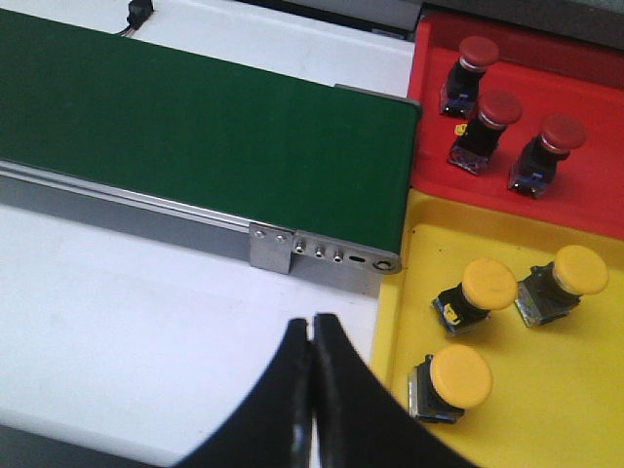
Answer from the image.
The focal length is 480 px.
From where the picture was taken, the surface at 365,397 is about 8 centimeters away.
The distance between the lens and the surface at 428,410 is 32 centimeters.
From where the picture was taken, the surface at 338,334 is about 10 centimeters away.
